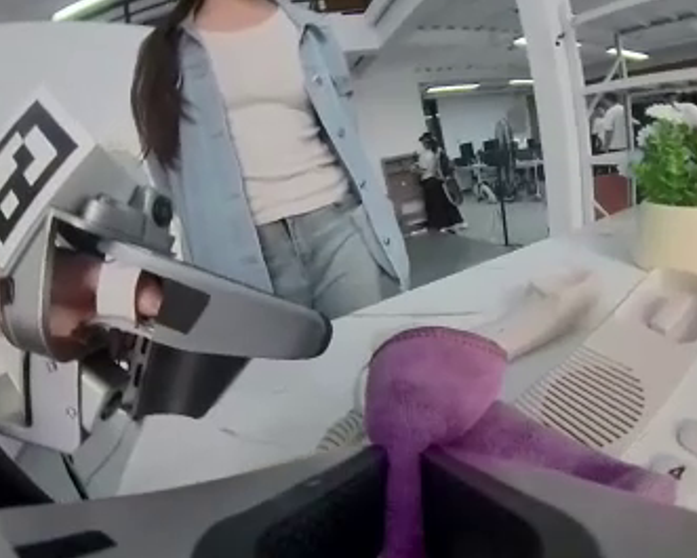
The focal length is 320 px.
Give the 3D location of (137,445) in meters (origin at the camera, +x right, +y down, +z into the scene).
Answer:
(-0.202, 0.150, 0.258)

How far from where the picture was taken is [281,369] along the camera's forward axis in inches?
12.83

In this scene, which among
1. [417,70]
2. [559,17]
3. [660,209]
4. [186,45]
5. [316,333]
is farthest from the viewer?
[417,70]

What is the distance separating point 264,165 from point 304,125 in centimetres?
8.7

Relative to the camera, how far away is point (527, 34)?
1.464 meters

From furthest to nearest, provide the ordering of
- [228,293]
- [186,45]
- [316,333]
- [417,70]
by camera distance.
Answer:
1. [417,70]
2. [186,45]
3. [316,333]
4. [228,293]

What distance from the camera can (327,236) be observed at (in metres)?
0.512

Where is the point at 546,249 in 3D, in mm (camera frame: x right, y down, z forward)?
(292, -47, 413)

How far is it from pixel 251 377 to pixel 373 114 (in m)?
5.178

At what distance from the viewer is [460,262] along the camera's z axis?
2.837 m

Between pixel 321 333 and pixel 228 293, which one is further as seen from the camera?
pixel 321 333

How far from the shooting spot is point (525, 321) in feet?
0.727

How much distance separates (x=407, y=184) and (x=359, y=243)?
4.934 m

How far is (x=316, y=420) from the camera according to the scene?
0.231 meters

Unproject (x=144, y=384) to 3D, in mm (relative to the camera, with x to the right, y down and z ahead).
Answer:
(-114, 56, 161)

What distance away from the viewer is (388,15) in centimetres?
292.4

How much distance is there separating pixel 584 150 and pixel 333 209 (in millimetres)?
1889

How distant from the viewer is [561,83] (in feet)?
4.602

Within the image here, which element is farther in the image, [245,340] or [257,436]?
[257,436]

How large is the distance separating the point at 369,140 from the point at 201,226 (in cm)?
490.9

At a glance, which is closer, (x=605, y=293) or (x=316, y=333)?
(x=316, y=333)

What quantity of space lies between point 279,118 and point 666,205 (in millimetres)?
514

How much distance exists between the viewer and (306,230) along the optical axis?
0.507 meters
